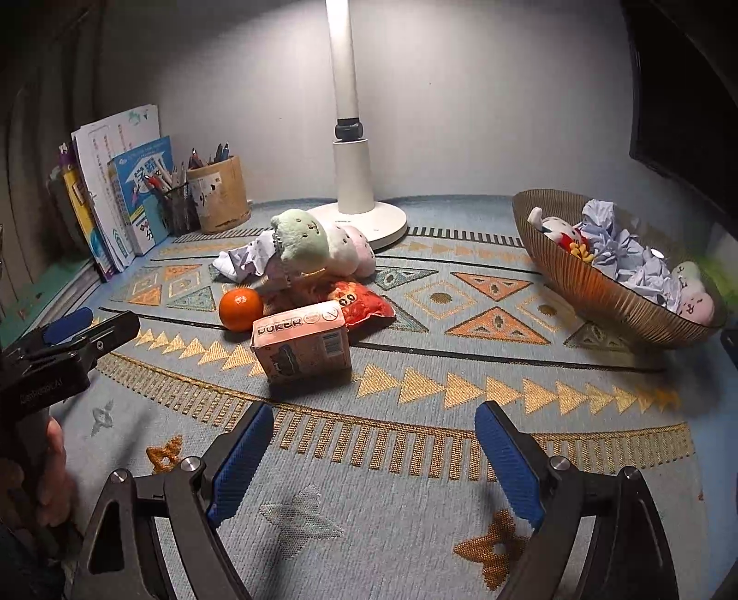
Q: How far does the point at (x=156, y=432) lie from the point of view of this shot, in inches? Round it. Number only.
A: 6
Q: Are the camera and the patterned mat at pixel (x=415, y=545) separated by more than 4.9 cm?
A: yes
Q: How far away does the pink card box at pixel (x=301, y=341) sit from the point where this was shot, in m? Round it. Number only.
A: 0.16
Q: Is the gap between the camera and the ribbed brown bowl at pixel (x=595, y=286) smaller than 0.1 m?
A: no
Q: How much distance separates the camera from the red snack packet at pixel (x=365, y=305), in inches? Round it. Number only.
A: 8
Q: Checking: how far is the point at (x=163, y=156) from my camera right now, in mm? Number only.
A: 381
